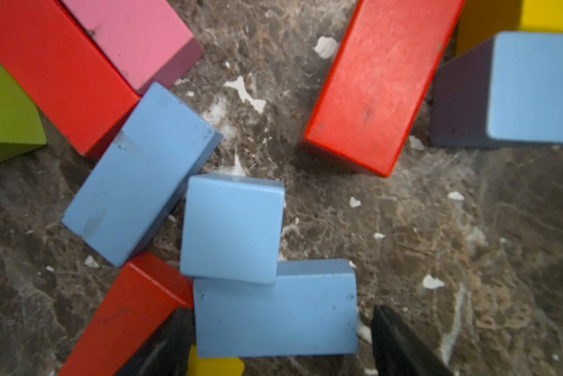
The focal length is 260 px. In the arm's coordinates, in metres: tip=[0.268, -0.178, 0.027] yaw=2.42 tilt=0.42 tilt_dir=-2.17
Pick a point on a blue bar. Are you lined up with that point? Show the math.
Blue bar: at (274, 330)
Where the gripper would land: (278, 316)
Gap right in the image ≈ -0.001 m
Gap up in the image ≈ -0.005 m
Image right, in the arm's axes = (cos(yaw), sin(yaw)) = (cos(2.42), sin(2.42)) = (-0.751, 0.661)
Image up, in the arm's axes = (-sin(yaw), cos(yaw)) = (-0.661, -0.751)
Move = gap right · image right + gap up · image up = -0.001 · (-0.751, 0.661) + (-0.005) · (-0.661, -0.751) = (0.004, 0.003) m
Target = tip + move = (0.268, -0.178) + (0.004, 0.003) = (0.272, -0.175) m
Distance to move = √(0.004² + 0.003²) = 0.005 m
Lined up (within 0.02 m)? 0.005 < 0.02, so yes
